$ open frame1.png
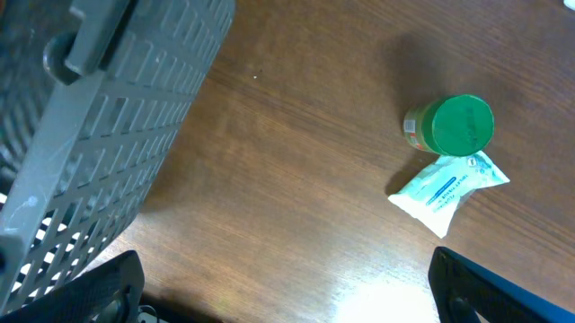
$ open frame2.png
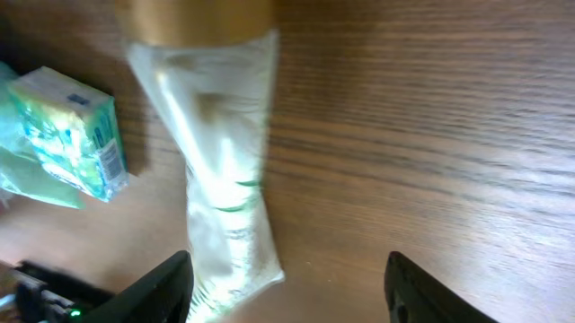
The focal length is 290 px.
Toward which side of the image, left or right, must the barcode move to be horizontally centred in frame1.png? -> Left
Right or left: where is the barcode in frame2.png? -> Left
